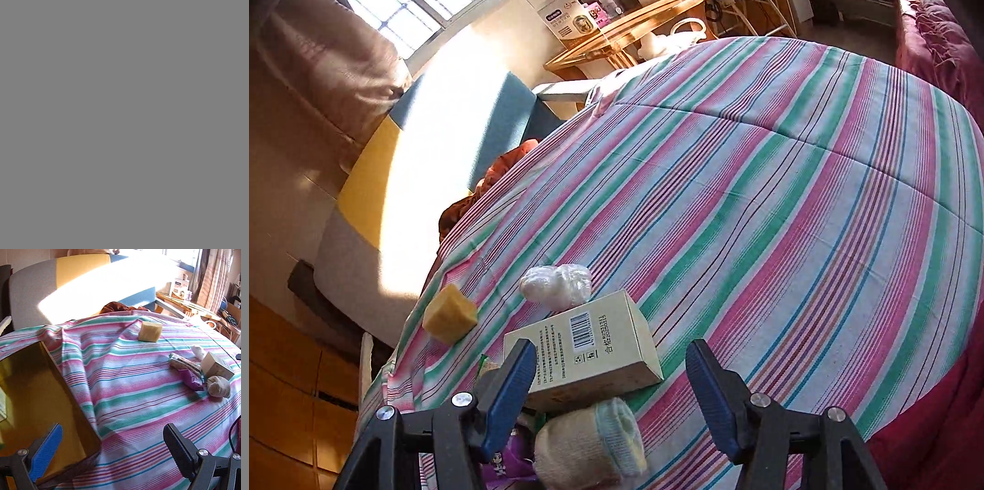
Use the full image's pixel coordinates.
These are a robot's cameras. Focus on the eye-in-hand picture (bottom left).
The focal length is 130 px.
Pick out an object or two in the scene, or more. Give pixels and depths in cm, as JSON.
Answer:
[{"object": "gold tin tray", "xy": [70, 390], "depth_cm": 17.4}, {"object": "wrapped snack bar", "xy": [183, 364], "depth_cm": 30.9}]

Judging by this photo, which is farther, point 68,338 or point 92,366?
point 68,338

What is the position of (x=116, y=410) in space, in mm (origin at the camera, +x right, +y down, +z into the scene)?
(-6, 69, 216)

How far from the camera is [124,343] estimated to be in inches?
14.95

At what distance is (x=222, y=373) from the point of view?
0.284 metres

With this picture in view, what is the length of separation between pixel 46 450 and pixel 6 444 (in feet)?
0.586

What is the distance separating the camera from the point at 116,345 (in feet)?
1.135

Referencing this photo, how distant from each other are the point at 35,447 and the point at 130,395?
0.644 ft

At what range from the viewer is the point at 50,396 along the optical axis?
225mm

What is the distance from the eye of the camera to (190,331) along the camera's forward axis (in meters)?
0.555

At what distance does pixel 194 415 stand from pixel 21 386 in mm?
372

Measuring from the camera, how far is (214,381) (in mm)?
264

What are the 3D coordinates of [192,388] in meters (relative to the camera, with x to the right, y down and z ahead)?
(0.164, 0.039, 0.269)

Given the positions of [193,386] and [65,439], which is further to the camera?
[193,386]

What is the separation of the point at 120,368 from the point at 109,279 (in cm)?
82.7

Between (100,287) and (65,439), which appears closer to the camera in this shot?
(65,439)

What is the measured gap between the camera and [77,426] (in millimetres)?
191

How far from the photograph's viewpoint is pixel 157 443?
0.576 ft
